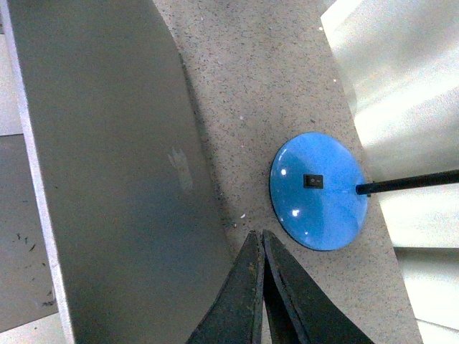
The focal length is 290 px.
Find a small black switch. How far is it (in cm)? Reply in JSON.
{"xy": [313, 180], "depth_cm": 29.8}
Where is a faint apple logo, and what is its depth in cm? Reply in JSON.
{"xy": [181, 167], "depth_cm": 20.3}
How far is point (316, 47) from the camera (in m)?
0.403
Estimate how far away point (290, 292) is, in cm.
7.0
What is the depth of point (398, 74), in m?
0.384
